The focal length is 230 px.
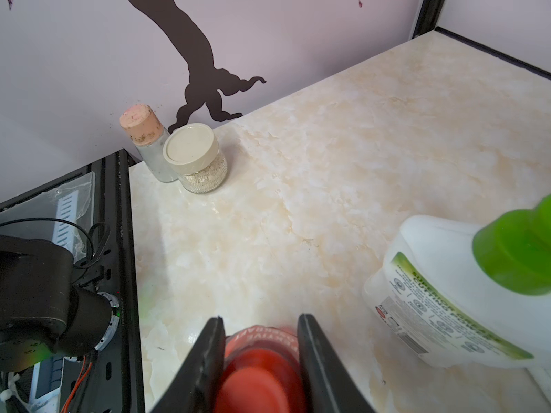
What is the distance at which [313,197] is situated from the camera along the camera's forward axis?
0.34 meters

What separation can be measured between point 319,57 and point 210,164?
0.36 metres

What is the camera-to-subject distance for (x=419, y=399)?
0.727ft

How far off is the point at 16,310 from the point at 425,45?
28.19 inches

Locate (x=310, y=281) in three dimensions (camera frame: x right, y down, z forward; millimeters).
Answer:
(40, 83, 284)

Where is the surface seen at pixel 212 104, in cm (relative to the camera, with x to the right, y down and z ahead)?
(-13.7, -20.4, 48.0)

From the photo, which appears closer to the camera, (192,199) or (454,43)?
(192,199)

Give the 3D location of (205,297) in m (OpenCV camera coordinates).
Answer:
(-0.090, 0.107, 0.289)

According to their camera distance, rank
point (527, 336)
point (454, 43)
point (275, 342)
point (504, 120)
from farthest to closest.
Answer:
point (454, 43) > point (504, 120) > point (527, 336) > point (275, 342)

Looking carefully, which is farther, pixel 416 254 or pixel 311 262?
pixel 311 262

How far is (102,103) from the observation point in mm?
392

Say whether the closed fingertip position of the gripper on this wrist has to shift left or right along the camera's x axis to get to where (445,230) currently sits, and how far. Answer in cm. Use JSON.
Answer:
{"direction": "right", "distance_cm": 9.7}

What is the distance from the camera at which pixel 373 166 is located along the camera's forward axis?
1.166ft

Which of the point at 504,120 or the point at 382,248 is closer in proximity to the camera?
the point at 382,248

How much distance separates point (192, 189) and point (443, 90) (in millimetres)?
456

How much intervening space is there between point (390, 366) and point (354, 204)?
0.570ft

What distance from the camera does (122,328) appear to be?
27.0 centimetres

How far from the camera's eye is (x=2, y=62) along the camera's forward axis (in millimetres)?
303

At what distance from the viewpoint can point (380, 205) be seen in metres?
0.32

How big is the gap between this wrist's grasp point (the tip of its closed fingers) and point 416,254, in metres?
0.10

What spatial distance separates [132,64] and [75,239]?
0.939ft

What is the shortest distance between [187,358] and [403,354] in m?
0.24

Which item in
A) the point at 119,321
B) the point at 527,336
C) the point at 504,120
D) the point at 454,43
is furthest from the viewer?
the point at 454,43

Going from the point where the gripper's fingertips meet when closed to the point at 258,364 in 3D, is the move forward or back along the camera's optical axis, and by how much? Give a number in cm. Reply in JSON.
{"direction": "back", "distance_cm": 2.2}

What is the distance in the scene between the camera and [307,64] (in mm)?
504

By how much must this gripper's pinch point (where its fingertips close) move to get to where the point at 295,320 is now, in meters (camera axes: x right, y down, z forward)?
(0.026, 0.070, 0.168)

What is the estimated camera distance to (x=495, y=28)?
0.46 metres
